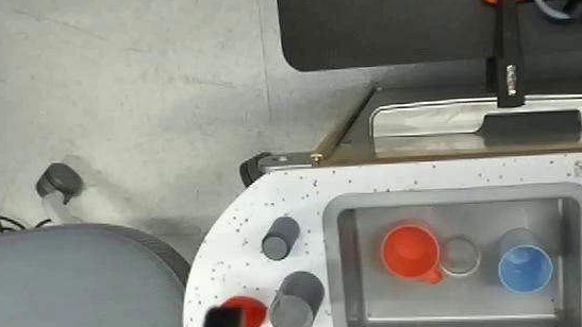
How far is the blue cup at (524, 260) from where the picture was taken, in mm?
773 millimetres
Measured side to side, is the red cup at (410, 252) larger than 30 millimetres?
yes
